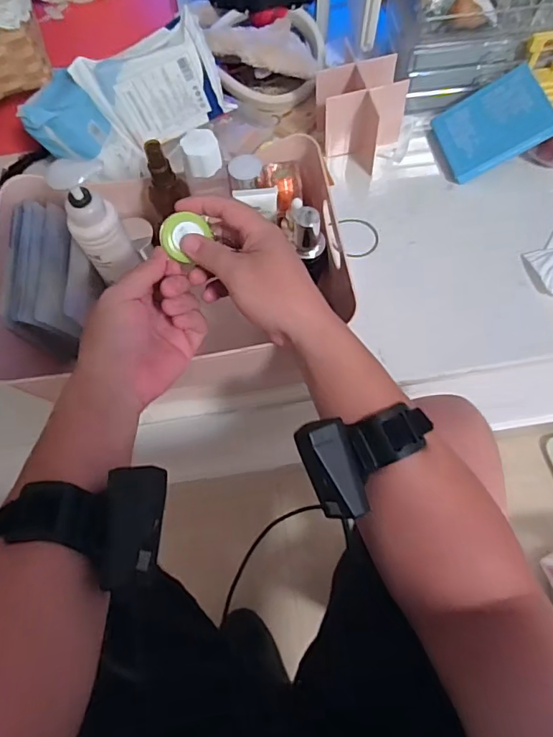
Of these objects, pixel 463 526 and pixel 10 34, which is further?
pixel 10 34

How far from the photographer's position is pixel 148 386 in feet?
1.25

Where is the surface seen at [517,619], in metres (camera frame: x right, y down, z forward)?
(0.151, 0.156, 0.325)

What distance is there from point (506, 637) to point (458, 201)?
514 mm

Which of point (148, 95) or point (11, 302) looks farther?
point (148, 95)

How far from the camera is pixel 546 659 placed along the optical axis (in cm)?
31.1

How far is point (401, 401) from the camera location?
37.3cm

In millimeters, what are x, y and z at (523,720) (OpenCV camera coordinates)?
(138, 196, 295)

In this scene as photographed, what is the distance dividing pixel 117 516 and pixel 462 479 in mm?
235

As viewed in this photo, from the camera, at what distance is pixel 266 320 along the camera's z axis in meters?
0.38

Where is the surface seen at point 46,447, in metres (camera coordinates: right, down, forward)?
(-0.155, 0.052, 0.334)

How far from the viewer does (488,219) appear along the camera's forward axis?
625 millimetres

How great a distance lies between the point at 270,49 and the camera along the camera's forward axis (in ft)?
2.07

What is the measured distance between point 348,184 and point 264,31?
0.23 metres

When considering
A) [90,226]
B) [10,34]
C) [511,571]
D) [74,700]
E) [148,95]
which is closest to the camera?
[74,700]

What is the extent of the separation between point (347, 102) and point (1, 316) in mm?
467

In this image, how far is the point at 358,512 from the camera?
1.146 feet

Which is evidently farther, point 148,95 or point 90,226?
point 148,95

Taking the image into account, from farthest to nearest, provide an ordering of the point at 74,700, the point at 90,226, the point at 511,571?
the point at 90,226 → the point at 511,571 → the point at 74,700

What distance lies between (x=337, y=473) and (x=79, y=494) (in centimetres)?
16.8

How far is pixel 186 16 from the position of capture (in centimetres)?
56.1

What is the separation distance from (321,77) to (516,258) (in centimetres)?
33.8

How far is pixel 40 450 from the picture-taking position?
1.094 ft
